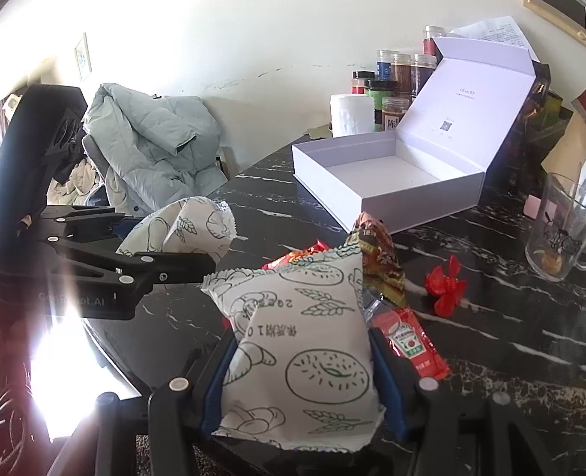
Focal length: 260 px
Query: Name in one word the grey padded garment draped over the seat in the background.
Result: Jacket
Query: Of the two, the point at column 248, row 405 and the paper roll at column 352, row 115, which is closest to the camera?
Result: the point at column 248, row 405
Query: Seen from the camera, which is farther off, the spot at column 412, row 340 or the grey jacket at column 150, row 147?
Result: the grey jacket
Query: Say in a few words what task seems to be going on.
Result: Picking up packets from a table
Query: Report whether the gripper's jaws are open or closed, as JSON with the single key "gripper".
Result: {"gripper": "open"}
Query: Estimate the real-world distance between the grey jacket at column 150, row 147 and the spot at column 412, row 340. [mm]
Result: 916 mm
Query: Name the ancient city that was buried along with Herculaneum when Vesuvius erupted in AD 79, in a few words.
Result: The Roman city of Pompeii
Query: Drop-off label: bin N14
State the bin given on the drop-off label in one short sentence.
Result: The drop-off label gives bin N14.
